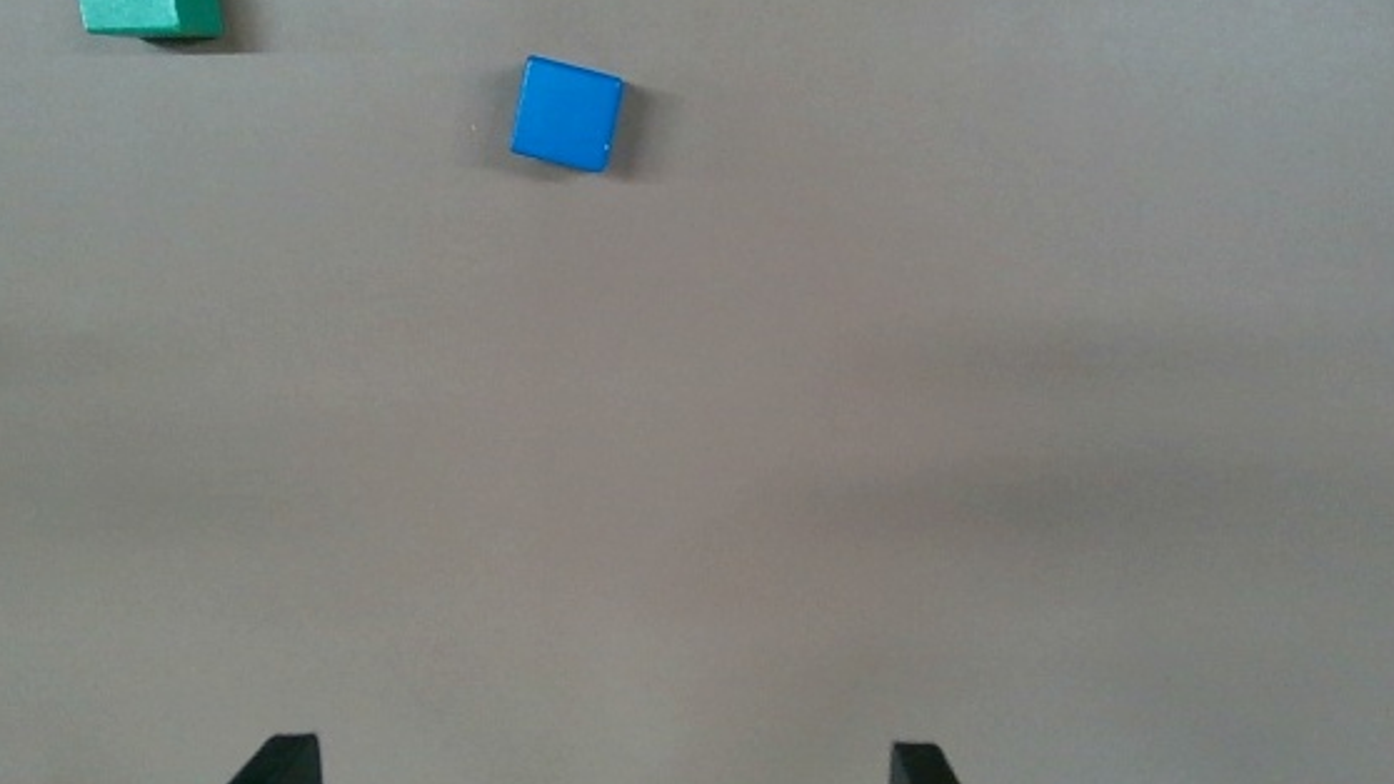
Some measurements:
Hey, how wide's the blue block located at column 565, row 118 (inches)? approximately 2.0 in
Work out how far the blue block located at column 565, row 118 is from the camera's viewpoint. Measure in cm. approximately 49.7 cm
